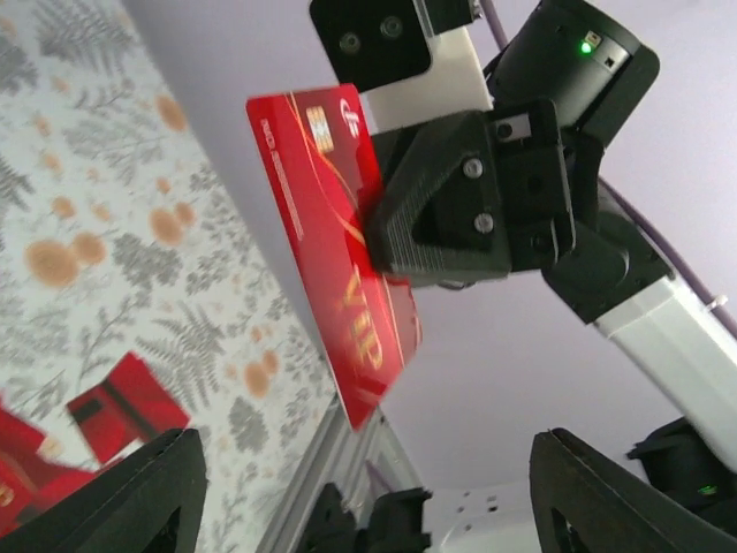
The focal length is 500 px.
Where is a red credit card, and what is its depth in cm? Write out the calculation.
Position in the image: (309, 123)
Edges: (299, 92), (392, 384)
Apparent size = sqrt((392 - 299)^2 + (384 - 92)^2) = 306 px
True size: about 8.3 cm
Distance from the camera = focal length * true size / apparent size = 500 * 8.3 / 306 = 13.6 cm
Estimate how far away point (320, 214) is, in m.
0.124
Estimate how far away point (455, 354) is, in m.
0.740
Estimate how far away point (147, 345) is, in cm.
44.8
